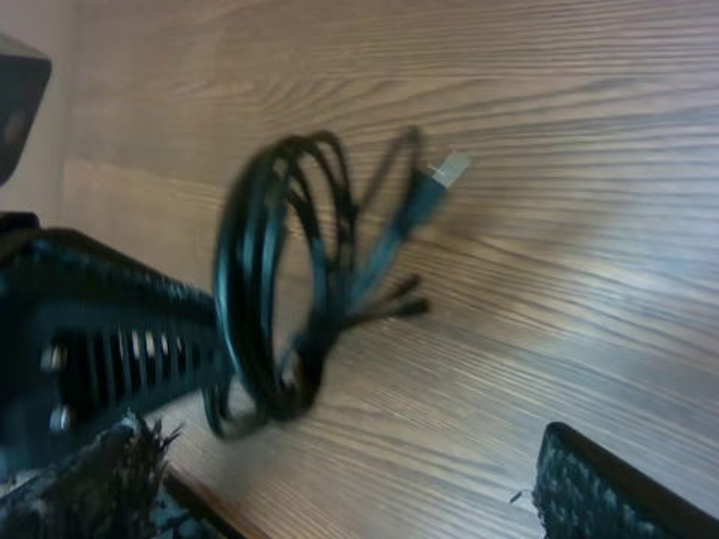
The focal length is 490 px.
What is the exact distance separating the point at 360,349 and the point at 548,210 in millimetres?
200

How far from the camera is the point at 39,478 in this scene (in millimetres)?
67

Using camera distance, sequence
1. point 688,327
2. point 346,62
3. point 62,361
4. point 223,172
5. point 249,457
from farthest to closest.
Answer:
point 223,172
point 249,457
point 346,62
point 688,327
point 62,361

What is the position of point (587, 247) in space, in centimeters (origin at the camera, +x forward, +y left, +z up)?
(32.8, -15.4, 1.5)

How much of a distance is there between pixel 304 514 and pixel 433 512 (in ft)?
0.483

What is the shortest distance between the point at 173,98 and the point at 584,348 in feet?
1.873

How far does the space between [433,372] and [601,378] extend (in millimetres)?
124

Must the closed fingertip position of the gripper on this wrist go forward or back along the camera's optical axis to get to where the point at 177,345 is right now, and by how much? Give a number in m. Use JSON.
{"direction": "forward", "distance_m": 0.059}

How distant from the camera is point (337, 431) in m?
0.451

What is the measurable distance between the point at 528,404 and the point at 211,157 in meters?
0.439

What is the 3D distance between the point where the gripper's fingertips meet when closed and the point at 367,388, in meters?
0.345

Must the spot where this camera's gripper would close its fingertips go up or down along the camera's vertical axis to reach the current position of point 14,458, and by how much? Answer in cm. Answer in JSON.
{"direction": "down", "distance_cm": 2.1}

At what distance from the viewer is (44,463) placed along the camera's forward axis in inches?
5.62

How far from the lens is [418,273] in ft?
1.329

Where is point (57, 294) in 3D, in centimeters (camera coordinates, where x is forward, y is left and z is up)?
(13.4, 8.4, -0.7)

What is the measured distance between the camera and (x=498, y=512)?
0.360 metres

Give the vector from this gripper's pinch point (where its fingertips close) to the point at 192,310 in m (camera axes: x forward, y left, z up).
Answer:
(0.064, 0.054, 0.021)

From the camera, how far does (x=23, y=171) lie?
799 millimetres

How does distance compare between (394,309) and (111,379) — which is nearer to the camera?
(111,379)

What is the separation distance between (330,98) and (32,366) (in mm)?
392

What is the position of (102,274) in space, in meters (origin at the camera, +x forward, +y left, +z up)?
(0.154, 0.082, -0.002)

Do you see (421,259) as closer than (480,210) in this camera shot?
No

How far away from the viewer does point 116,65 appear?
72.5 centimetres

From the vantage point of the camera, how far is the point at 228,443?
0.545m

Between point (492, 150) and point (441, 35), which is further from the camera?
point (441, 35)

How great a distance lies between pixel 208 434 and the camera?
56.6cm

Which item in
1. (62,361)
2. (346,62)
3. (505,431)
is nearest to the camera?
(62,361)
